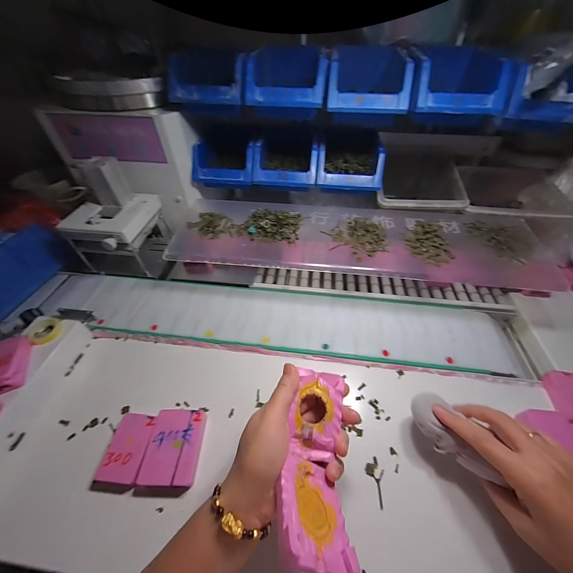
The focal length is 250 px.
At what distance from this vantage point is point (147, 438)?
12.12 inches

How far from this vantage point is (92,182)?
458 millimetres

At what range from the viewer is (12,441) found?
1.035ft

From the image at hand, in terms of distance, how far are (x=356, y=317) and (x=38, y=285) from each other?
24.22 inches

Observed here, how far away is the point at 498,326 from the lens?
1.475 ft

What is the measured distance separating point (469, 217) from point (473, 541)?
46.8 cm

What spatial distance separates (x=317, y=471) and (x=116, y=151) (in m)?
0.634

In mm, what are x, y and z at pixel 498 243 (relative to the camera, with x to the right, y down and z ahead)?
(344, -71, 411)

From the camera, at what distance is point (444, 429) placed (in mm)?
278

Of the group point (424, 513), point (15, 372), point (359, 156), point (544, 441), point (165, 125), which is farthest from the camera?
point (359, 156)

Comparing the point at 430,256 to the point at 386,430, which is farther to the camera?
the point at 430,256

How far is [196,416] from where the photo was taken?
323mm

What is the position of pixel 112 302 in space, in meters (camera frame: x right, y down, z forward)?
(-0.318, 0.029, 0.462)

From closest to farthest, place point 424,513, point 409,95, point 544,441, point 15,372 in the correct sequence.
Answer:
point 544,441 → point 424,513 → point 15,372 → point 409,95

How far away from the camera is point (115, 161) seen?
456 mm

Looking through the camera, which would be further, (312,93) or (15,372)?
(312,93)

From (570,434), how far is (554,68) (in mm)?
456

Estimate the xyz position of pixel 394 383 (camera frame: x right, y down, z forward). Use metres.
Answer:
(0.160, 0.143, 0.373)

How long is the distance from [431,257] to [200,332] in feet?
1.284

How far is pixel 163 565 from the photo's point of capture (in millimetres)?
197

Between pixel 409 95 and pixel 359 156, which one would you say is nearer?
pixel 409 95

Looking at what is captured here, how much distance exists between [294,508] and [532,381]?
1.321ft

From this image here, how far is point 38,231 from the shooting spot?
473mm
